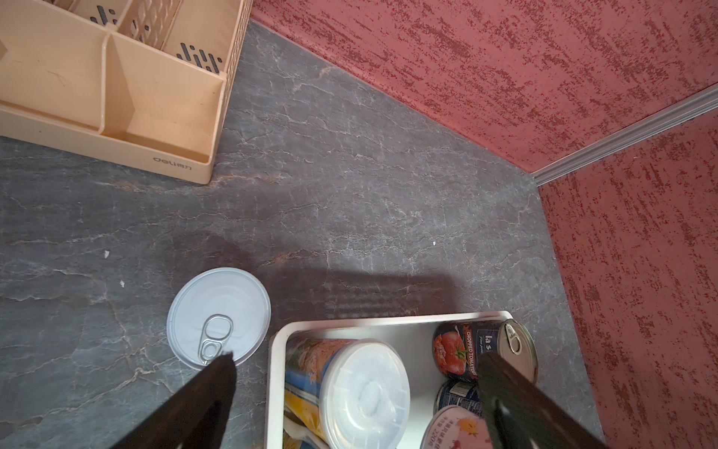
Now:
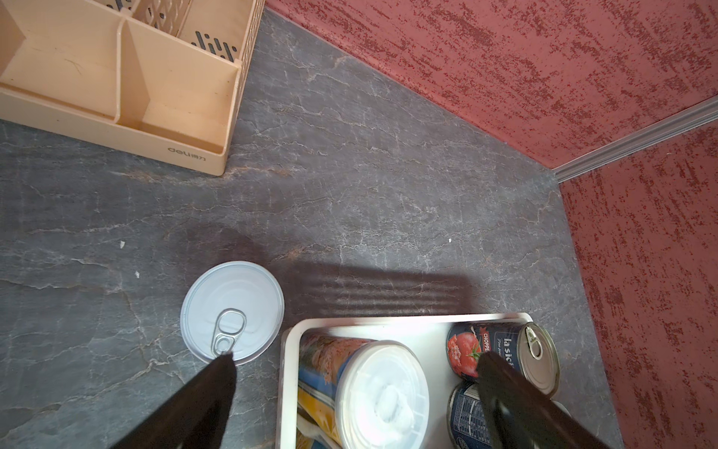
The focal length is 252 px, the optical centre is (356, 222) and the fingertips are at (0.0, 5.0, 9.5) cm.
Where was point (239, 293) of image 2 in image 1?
[226, 299]
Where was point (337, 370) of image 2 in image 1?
[322, 369]
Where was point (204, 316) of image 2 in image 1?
[191, 322]
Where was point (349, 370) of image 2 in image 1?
[332, 368]
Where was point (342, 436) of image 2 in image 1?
[326, 431]
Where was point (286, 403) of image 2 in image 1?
[273, 405]
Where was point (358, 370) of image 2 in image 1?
[341, 368]
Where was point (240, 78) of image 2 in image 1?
[225, 89]
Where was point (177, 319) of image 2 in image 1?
[164, 327]
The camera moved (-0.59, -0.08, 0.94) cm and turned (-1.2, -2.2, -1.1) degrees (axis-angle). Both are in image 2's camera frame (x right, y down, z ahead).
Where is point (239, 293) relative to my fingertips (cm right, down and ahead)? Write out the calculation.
Match in image 1: (226, 299)
Lens distortion: small
With the camera's turn undone = (226, 299) rotated by (1.2, 2.2, 1.1) degrees = (237, 290)
Disparity in y = 290 - 293 = -3 px, too small to triangulate
Depth by eye ≈ 20.8 cm
Right of the camera ≈ -9.6 cm
Down from the camera ≈ 5.5 cm
Offset = (right, down, depth) - fingertips = (-9.6, 5.5, 20.8) - (0.0, 5.0, 9.5) = (-9.6, 0.5, 11.3) cm
Would the fingertips close on that exact spot? no
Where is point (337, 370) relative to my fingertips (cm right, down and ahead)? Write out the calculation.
Match in image 1: (322, 369)
Lens distortion: small
With the camera's turn undone = (322, 369) rotated by (1.2, 2.2, 1.1) degrees = (329, 361)
Disparity in y = 361 - 370 = -9 px, too small to triangulate
Depth by eye ≈ 16.3 cm
Right of the camera ≈ -1.2 cm
Down from the camera ≈ 9.0 cm
Offset = (right, down, depth) - fingertips = (-1.2, 9.0, 16.3) - (0.0, 5.0, 9.5) = (-1.2, 4.0, 6.8) cm
Would the fingertips close on that exact spot? no
